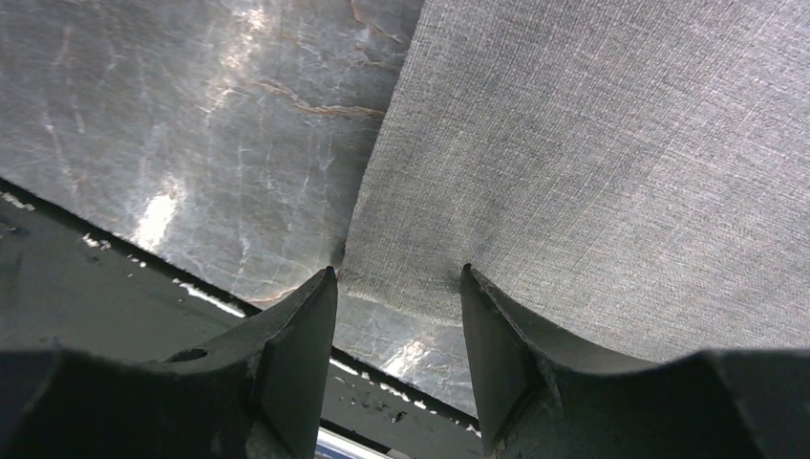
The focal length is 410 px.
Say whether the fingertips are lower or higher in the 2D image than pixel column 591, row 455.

higher

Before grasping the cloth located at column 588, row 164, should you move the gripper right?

yes

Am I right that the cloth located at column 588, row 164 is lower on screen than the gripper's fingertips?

no

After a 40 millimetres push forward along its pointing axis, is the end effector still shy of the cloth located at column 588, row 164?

no

